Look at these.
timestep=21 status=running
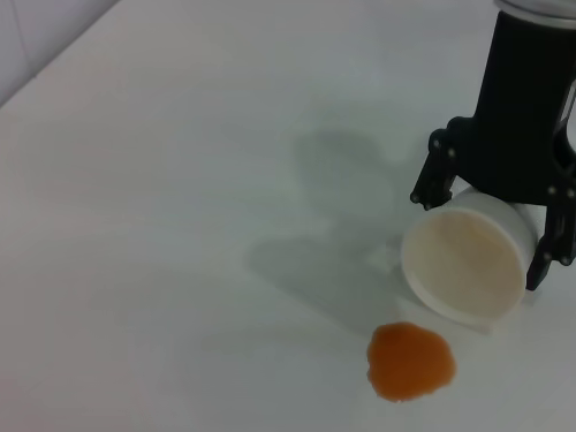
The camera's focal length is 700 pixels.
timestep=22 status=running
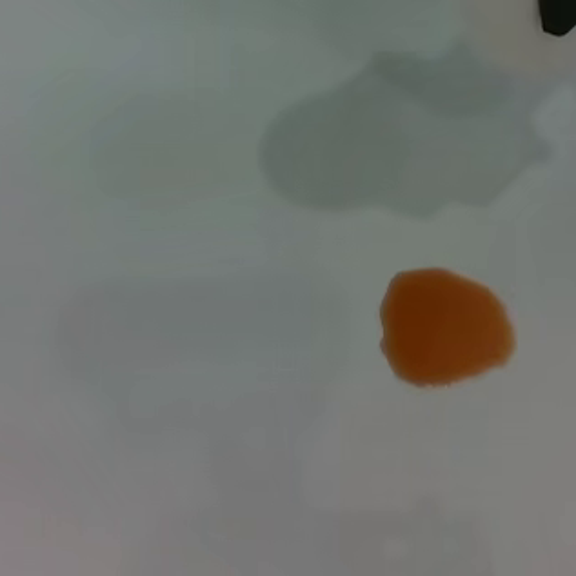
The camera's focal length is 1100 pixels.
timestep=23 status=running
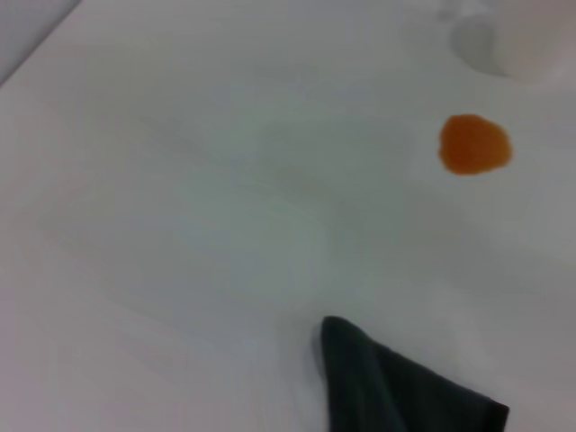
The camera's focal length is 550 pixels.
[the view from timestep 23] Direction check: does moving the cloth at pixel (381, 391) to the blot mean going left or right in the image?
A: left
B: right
B
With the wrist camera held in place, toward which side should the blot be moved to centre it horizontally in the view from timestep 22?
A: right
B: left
B
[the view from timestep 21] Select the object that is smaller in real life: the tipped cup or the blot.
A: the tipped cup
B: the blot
B
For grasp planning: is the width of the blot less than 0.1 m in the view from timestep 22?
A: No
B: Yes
B
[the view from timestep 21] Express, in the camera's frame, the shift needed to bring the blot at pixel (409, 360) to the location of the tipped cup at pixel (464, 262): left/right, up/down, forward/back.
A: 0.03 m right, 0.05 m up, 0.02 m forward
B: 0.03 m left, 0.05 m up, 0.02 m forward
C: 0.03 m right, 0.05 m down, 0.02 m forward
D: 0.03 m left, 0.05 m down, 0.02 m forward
A
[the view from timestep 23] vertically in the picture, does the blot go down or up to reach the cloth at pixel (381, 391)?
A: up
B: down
B
